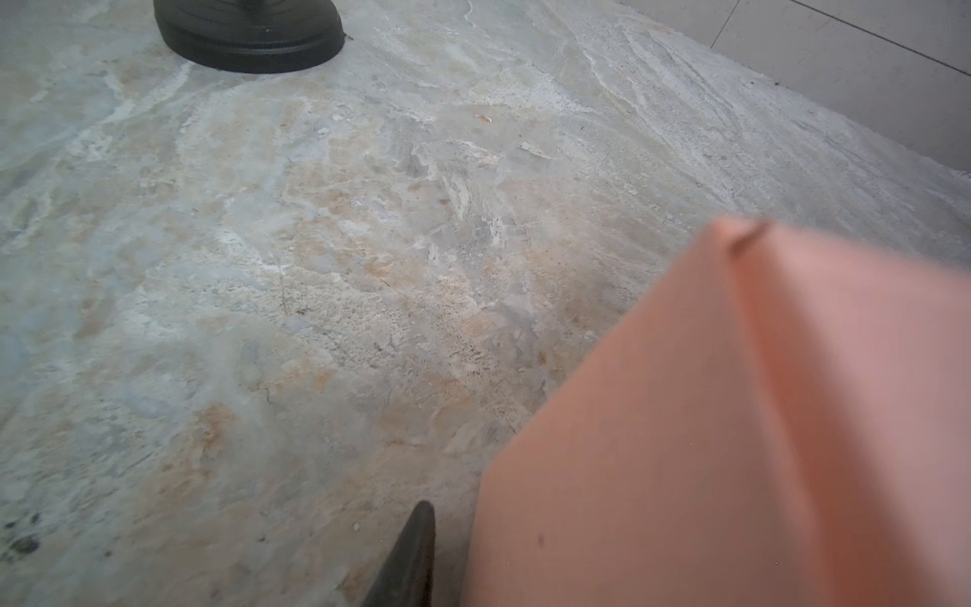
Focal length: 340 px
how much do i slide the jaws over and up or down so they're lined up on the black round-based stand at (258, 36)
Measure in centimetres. 12.9 to the left / 14.2 up
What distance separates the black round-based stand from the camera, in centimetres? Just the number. 21.3
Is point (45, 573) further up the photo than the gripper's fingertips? no
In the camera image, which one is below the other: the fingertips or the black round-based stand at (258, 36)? the fingertips
